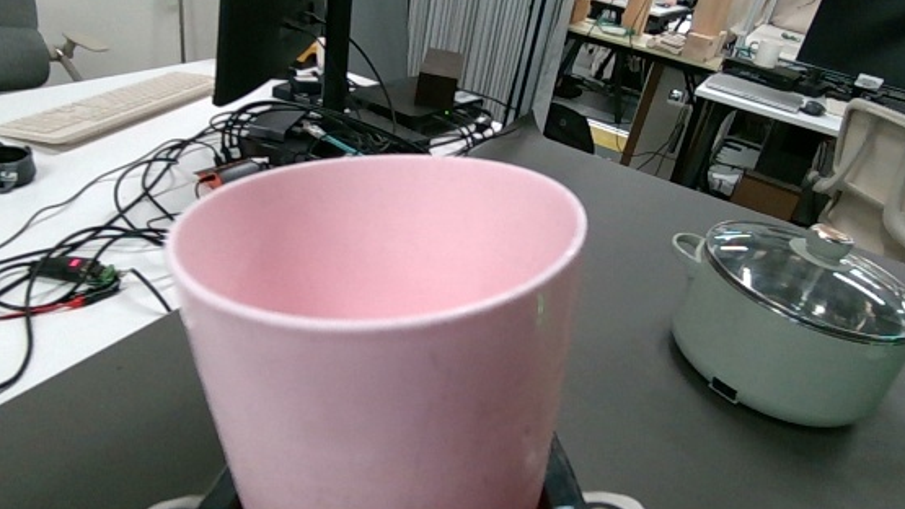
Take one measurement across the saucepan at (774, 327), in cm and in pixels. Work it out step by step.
True size ≈ 23.4 cm
Edges: (710, 386), (855, 255)
Size in pixels = √((855 - 710)² + (386 - 255)²) = 195 px
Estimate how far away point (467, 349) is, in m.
0.08
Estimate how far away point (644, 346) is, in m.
0.78
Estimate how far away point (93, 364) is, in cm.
60.3
